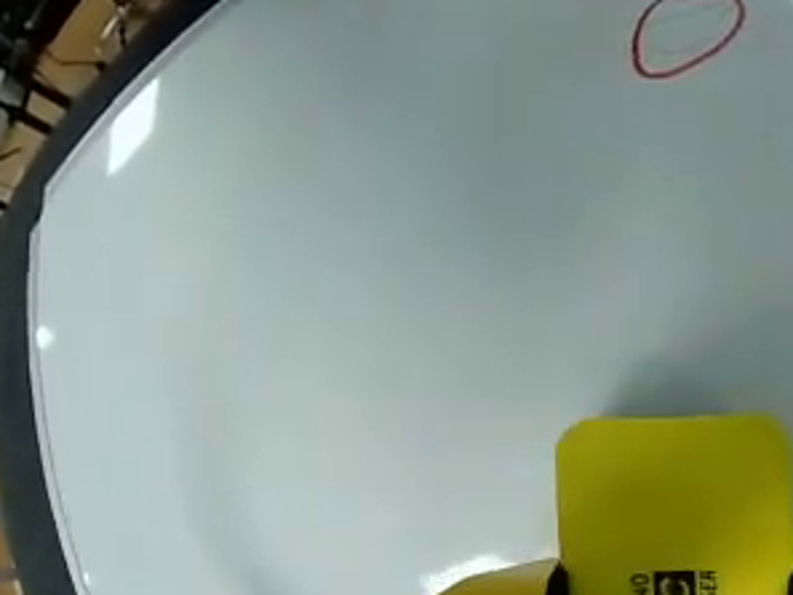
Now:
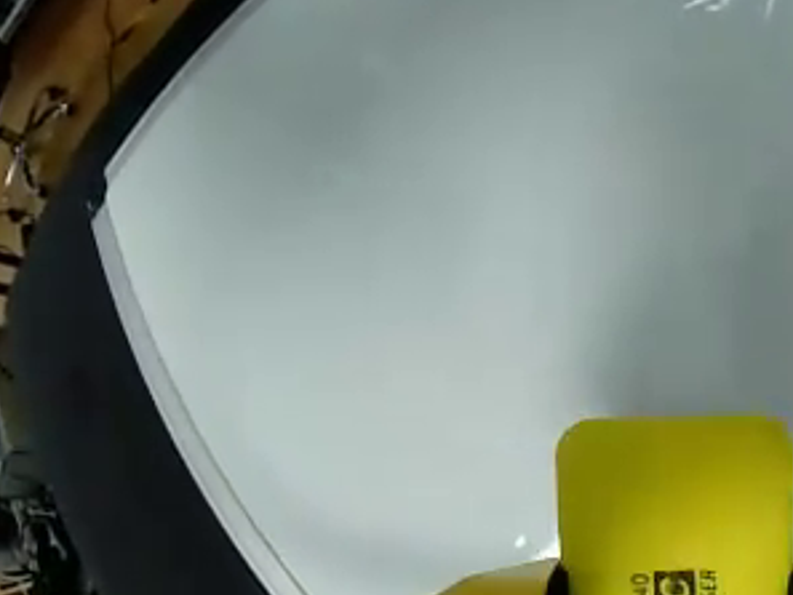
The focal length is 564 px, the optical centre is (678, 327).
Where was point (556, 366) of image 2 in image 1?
out of view
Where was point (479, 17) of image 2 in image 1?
[266, 185]
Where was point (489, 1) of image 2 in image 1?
[282, 164]
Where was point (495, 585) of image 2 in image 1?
on the gripper
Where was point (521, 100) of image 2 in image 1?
[263, 323]
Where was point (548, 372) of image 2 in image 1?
out of view
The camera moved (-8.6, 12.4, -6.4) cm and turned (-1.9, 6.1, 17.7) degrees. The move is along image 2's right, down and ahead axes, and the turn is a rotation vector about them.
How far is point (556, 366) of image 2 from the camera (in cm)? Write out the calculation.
Match in image 1: out of view, so can't triangulate
Estimated depth ~ 18.7 cm
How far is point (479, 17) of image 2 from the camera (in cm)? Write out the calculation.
Match in image 1: (266, 185)
Lens distortion: too large to triangulate
Estimated depth ~ 20.1 cm
